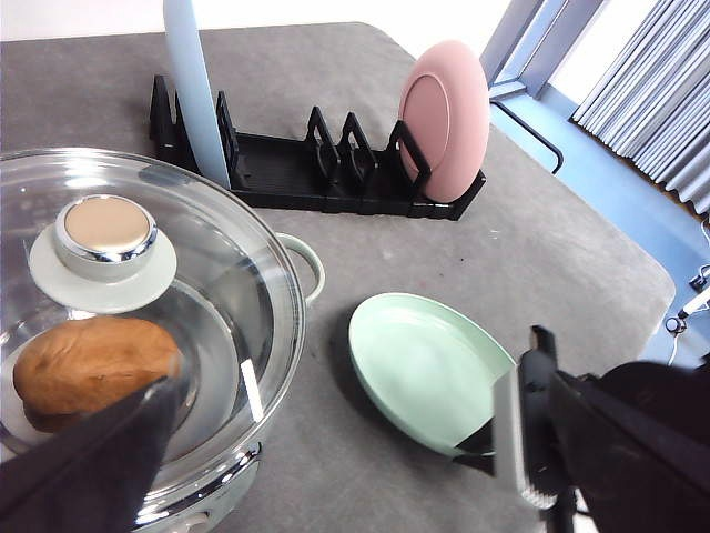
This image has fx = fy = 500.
<question>Does the surface at 421,400 fall at a range of less than 290 mm from the camera? Write 1 for yes and 0 for no.</question>
<answer>0</answer>
<question>Kindly provide the distance between the surface at 328,341 and the surface at 242,491.</question>
<answer>217 mm</answer>
<question>How far away does the surface at 328,341 sit from the point where this was shot?</question>
<answer>512 mm</answer>
<question>Give me the depth of the surface at 437,504.</question>
<answer>441 mm</answer>
<question>Judging by depth only, is the surface at 79,478 nearer to the viewer than the surface at 242,491? Write 1 for yes and 0 for no.</question>
<answer>1</answer>
<question>Is the gap between the camera and the surface at 9,354 smaller than 140 mm? Write 1 for yes and 0 for no.</question>
<answer>0</answer>
<question>Camera-to-surface at 195,283 range?</question>
<answer>422 mm</answer>
